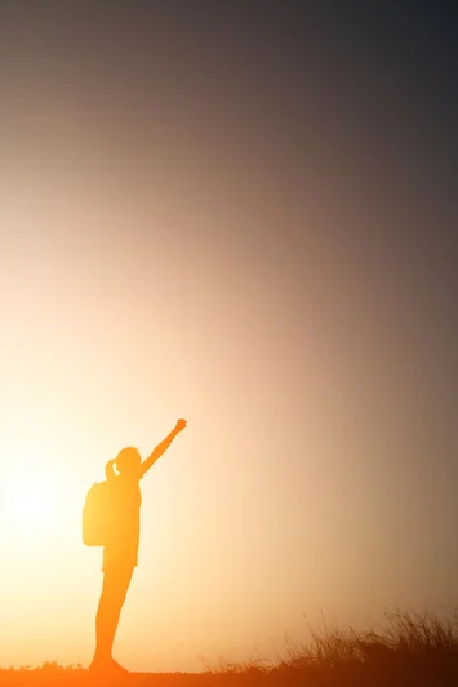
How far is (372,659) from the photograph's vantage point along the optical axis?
26.9 feet

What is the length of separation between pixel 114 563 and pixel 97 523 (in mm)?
545

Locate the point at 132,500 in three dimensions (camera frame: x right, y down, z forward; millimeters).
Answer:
(-1259, 2057, 9018)

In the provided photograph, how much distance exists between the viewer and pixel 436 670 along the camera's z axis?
24.1ft

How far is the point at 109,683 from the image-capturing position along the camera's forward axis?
7767mm

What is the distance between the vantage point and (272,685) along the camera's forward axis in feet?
24.4

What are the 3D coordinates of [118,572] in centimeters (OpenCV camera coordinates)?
(-141, 293, 884)

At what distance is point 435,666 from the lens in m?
7.44

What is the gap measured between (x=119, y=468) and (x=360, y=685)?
12.8 ft

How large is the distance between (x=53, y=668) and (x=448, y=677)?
5.24 meters

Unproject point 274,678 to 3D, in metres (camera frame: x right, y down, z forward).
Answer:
(0.50, 3.73, 7.73)

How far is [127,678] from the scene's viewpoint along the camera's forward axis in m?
8.05

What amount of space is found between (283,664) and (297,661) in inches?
7.3

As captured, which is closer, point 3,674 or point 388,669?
point 388,669

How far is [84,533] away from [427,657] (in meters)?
4.37

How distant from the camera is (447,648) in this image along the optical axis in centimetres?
813

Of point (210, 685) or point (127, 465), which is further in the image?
point (127, 465)

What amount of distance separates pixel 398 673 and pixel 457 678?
0.61 meters

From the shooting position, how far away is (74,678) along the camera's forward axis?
26.6 feet

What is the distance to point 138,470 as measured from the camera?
9101 mm
